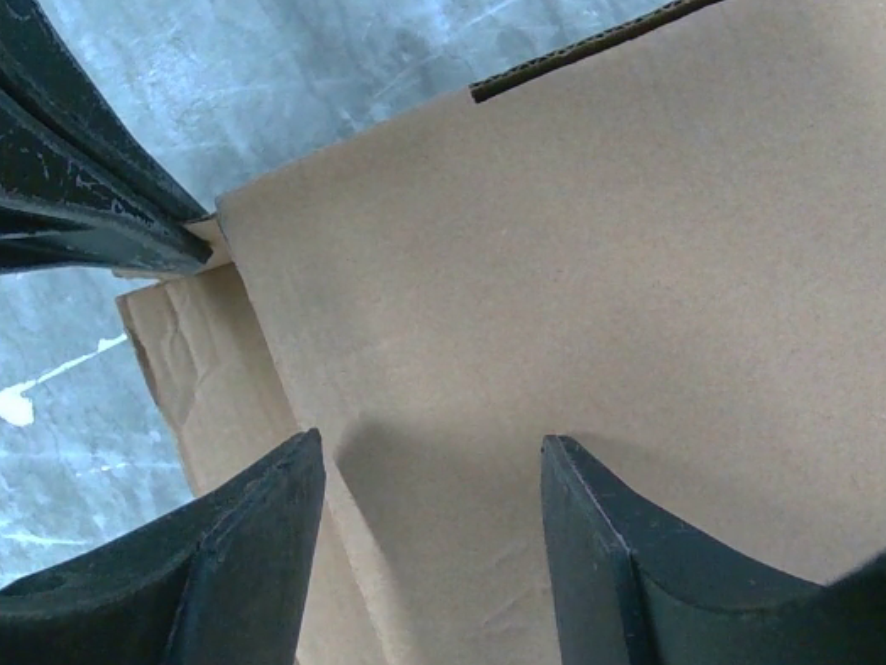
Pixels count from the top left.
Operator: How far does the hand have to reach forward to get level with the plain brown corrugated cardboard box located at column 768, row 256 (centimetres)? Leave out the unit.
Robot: 2.1
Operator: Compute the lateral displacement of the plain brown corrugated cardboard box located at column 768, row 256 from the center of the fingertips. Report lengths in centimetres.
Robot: right 6.3
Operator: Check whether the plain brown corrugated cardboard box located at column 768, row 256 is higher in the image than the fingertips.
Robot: yes
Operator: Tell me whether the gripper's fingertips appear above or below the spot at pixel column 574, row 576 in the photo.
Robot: above
